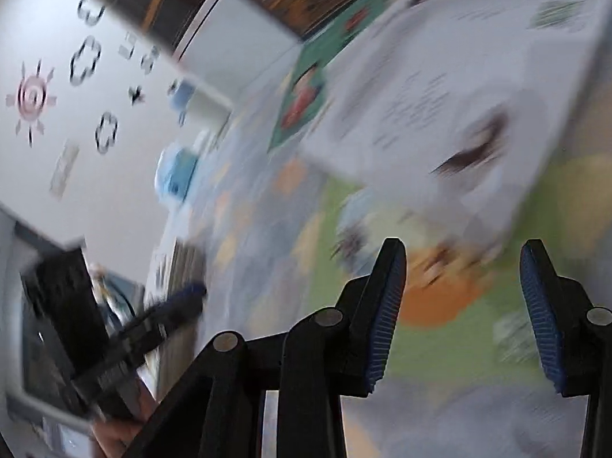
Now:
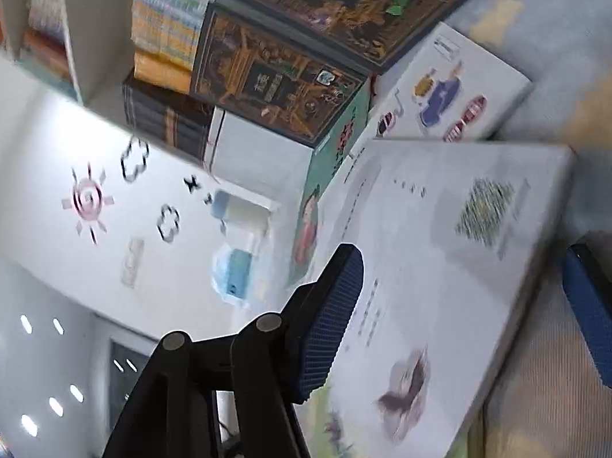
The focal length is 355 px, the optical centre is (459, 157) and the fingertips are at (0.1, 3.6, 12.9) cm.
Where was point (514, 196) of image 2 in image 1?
[580, 7]
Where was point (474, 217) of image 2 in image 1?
[544, 22]
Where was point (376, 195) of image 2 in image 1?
[429, 29]
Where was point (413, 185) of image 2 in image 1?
[479, 13]
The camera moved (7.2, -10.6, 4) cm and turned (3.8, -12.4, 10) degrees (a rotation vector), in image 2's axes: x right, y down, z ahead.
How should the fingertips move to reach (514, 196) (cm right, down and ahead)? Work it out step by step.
Match in image 1: (580, 7)
Lens distortion: too large to triangulate
Estimated depth ~ 13.7 cm
Right of the camera = (x - centre x) * depth / focal length = (514 - 459) * 13.7 / 355 = 2.1 cm
Down from the camera = (y - centre y) * depth / focal length = (196 - 157) * 13.7 / 355 = 1.5 cm
From the fingertips = (right, down, depth) - fingertips = (2.1, 1.5, 13.7) - (0.1, 3.6, 12.9) = (2.0, -2.1, 0.8) cm
Between the fingers? no
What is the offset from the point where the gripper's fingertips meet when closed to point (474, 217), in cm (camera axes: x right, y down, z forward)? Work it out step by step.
Match in image 1: (544, 22)
Lens distortion: too large to triangulate
Estimated depth ~ 15.0 cm
Right of the camera = (x - centre x) * depth / focal length = (474 - 459) * 15.0 / 355 = 0.6 cm
Down from the camera = (y - centre y) * depth / focal length = (217 - 157) * 15.0 / 355 = 2.5 cm
From the fingertips = (right, down, depth) - fingertips = (0.6, 2.5, 15.0) - (0.1, 3.6, 12.9) = (0.5, -1.1, 2.1) cm
Between the fingers? no
